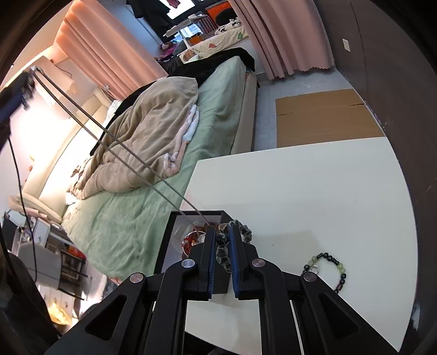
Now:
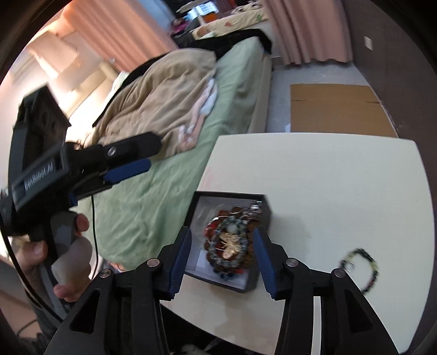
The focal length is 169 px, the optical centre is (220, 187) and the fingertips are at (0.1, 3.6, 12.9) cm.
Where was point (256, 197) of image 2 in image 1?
[219, 214]
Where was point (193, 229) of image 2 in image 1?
[172, 243]
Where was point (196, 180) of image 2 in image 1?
[179, 202]
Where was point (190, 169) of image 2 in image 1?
[174, 192]
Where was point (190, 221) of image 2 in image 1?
[169, 237]
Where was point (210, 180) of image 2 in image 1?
[189, 201]
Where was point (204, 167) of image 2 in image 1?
[185, 189]
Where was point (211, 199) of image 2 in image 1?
[186, 217]
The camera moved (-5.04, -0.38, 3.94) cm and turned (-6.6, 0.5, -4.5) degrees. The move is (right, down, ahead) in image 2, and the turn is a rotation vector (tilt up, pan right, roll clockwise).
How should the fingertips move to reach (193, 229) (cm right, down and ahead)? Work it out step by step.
In image 1: (172, 243)
Lens distortion: too large to triangulate
Estimated depth: about 23.2 cm
Right of the camera: about -3.8 cm
Down from the camera: about 5.9 cm
From the fingertips = (right, down, depth) - fingertips = (-3.8, 5.9, 23.2) - (0.1, 3.6, 12.9) = (-3.9, 2.3, 10.3) cm
Is that point where the fingertips would close? no
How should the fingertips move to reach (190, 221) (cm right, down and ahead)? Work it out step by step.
In image 1: (169, 237)
Lens distortion: too large to triangulate
Estimated depth: about 22.9 cm
Right of the camera: about -4.2 cm
Down from the camera: about 4.7 cm
From the fingertips = (right, down, depth) - fingertips = (-4.2, 4.7, 22.9) - (0.1, 3.6, 12.9) = (-4.3, 1.1, 10.0) cm
Is that point where the fingertips would close? no
